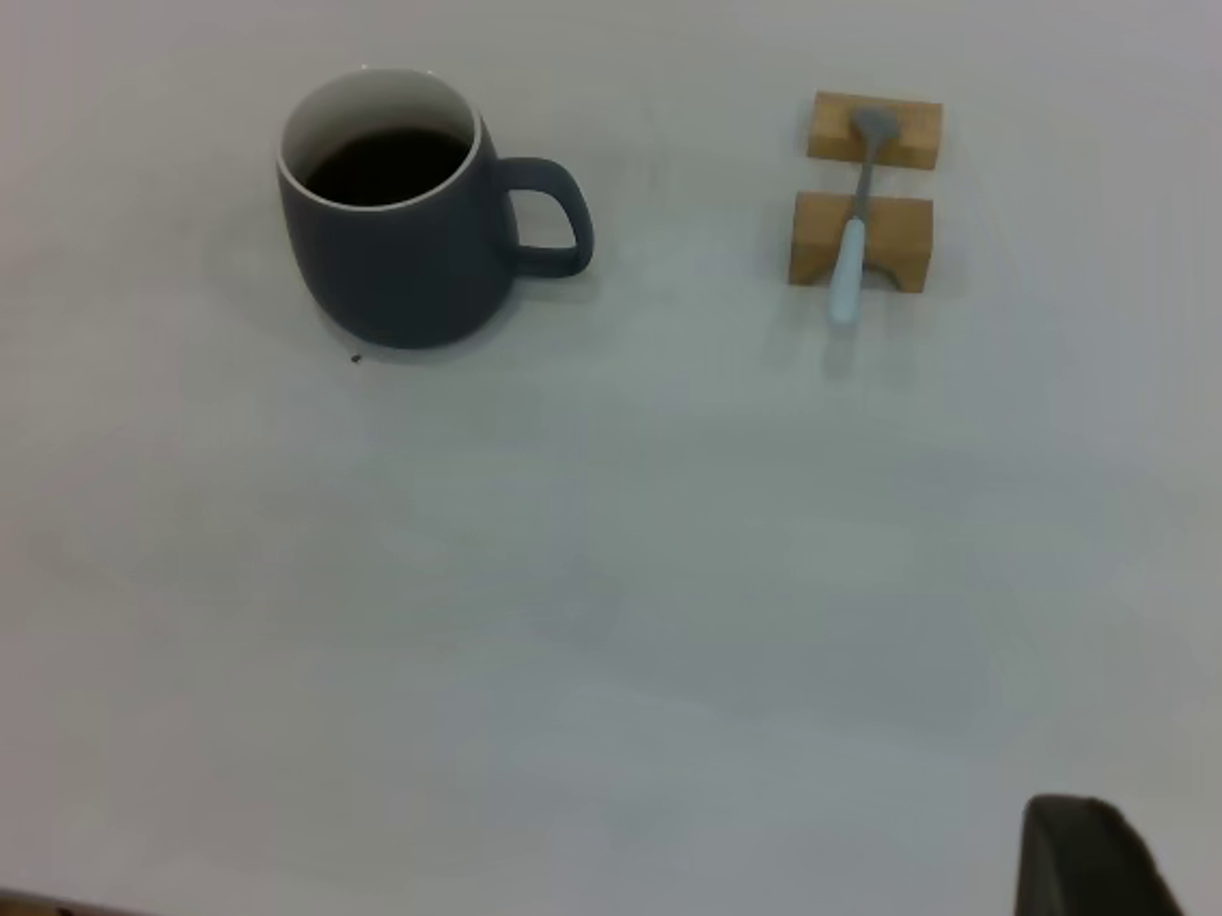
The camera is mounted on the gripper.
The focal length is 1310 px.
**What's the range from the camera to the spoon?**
around 54.7 cm

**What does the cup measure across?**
around 9.5 cm

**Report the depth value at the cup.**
around 51.1 cm

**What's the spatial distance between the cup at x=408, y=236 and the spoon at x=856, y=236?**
around 18.3 cm

